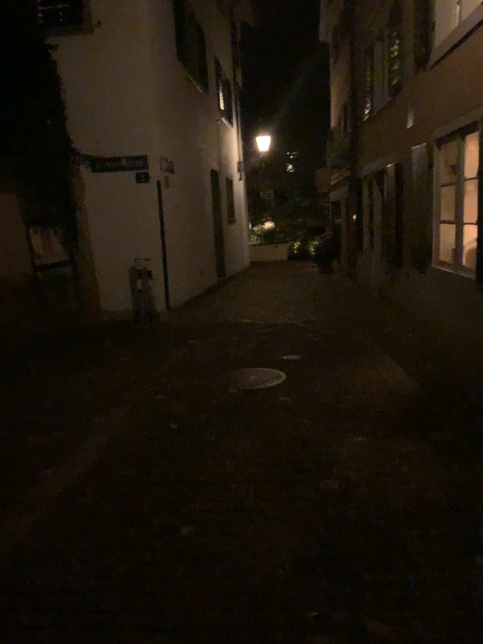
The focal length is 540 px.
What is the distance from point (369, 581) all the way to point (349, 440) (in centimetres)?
143

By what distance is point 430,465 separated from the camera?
3.17 meters

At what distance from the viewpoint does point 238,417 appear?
4211 millimetres

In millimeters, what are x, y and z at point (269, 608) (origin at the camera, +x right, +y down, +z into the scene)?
(114, 1160, 2119)

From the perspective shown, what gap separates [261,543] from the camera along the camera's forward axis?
2.56 meters

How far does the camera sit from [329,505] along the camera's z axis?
112 inches

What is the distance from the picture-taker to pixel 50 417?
14.4ft

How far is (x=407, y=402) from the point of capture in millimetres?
4246

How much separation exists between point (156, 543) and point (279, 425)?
5.11 ft

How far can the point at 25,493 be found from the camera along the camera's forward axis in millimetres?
3238

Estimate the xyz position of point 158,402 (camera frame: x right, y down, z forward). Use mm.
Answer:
(-712, 761, 4664)

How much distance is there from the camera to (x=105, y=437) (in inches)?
156

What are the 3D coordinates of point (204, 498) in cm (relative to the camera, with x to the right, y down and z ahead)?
(-21, 103, 303)

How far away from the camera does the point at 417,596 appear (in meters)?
2.12
